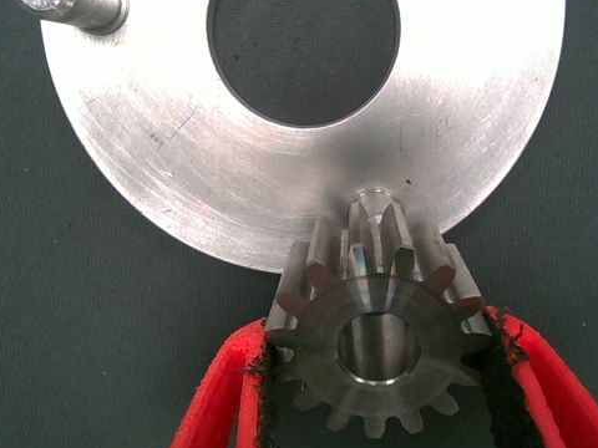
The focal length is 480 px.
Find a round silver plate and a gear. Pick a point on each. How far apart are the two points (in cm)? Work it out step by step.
Round silver plate: pixel (237, 182), depth: about 13.5 cm
Gear: pixel (375, 319), depth: about 8.9 cm
Gap in the image plane: about 4.5 cm
Depth gap = 13.5 - 8.9 = 4.6 cm
Straight-line distance = sqrt(gap in the image plane^2 + depth gap^2) = sqrt(4.5^2 + 4.6^2) = 6.4 cm
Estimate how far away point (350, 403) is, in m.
0.091
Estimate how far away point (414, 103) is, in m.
0.130
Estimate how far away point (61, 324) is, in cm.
15.4
